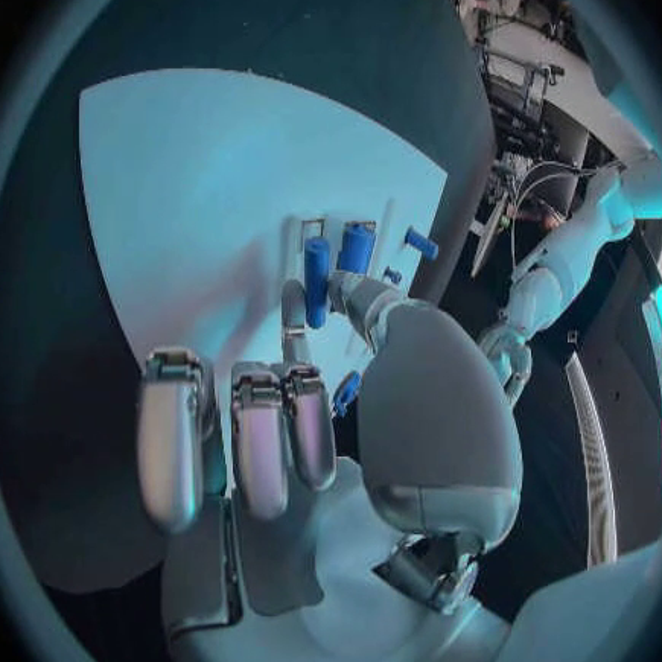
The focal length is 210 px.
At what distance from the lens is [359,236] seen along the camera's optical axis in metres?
0.145

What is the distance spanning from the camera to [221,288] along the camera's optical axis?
11.6cm

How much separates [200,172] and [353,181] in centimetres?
11.7

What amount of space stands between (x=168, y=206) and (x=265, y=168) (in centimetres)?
5.6

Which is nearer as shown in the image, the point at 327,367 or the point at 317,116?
the point at 317,116

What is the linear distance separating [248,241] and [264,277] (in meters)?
0.026

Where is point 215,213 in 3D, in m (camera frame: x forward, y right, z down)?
(0.094, -0.063, -0.051)

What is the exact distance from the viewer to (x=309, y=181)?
125 mm

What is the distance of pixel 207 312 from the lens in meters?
0.116

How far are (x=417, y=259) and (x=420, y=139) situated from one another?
17.2cm

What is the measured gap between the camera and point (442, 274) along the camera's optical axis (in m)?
0.531

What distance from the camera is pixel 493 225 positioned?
1147 millimetres

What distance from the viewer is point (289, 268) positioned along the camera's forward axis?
150mm

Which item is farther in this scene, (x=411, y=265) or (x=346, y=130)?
(x=411, y=265)

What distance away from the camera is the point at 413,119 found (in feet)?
0.516

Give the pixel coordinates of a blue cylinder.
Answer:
(317, 260)

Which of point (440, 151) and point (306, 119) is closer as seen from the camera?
point (306, 119)

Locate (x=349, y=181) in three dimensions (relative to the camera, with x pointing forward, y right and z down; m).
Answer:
(0.148, 0.014, -0.097)
